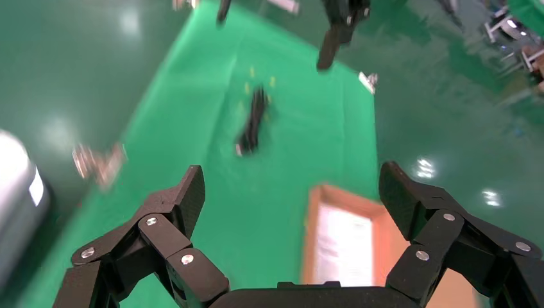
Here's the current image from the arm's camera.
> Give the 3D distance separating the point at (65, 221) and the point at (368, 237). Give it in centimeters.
Best guess: 56.9 cm.
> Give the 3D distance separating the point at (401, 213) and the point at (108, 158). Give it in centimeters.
Best guess: 50.6 cm.
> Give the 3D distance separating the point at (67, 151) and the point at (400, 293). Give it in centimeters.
Best guess: 55.7 cm.
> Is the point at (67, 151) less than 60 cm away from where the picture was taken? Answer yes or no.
Yes.
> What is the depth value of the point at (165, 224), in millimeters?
Close to 97 mm.
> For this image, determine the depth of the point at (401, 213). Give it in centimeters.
It's about 12.6 cm away.
